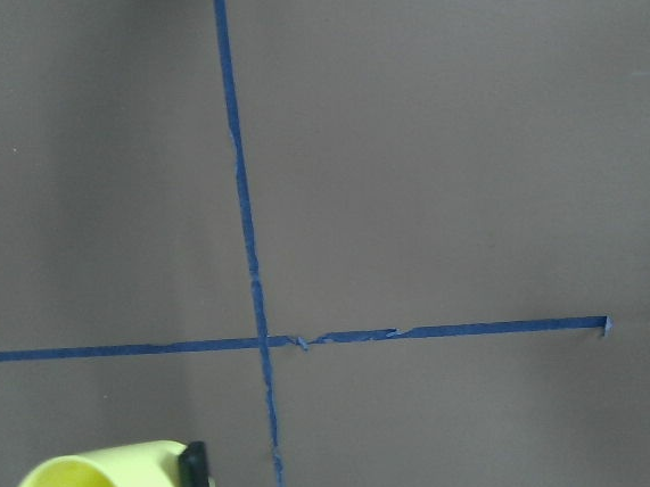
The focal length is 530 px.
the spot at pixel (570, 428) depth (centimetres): 46.8
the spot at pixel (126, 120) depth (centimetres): 48.2
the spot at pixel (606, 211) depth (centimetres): 44.0
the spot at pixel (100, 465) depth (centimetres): 24.3
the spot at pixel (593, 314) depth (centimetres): 45.2
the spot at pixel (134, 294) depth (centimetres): 50.3
